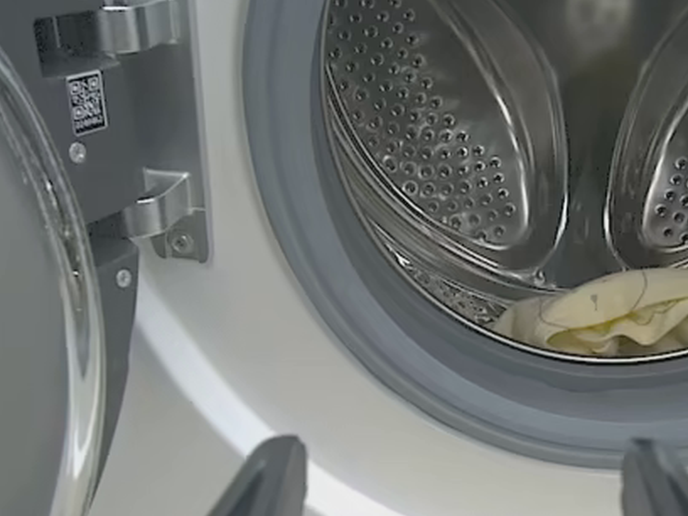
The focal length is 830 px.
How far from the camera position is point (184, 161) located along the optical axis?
37.1 cm

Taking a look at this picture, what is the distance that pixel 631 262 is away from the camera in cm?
68.9

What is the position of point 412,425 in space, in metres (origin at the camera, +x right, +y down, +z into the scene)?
(0.034, 0.085, 0.413)

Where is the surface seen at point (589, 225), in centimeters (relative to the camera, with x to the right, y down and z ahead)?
(20.8, -2.8, 69.3)

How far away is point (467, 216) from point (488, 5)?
0.581ft

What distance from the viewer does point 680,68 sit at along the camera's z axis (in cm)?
61.3

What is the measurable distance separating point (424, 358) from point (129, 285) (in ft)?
0.451

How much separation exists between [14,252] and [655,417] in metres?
0.292

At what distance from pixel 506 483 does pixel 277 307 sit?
14.9 cm

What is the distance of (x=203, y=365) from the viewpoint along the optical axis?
1.365ft

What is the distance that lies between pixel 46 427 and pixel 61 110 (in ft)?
0.383

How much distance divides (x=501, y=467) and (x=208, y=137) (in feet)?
0.701

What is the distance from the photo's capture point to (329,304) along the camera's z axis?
0.388 meters

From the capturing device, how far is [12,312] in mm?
238

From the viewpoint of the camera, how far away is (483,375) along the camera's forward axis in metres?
0.406

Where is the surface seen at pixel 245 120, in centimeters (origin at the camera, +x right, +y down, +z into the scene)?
(-4.0, -5.6, 35.8)

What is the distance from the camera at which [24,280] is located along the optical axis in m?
0.229

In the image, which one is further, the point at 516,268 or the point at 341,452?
the point at 516,268

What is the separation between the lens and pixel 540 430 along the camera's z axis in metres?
0.398

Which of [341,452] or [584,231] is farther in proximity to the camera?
[584,231]
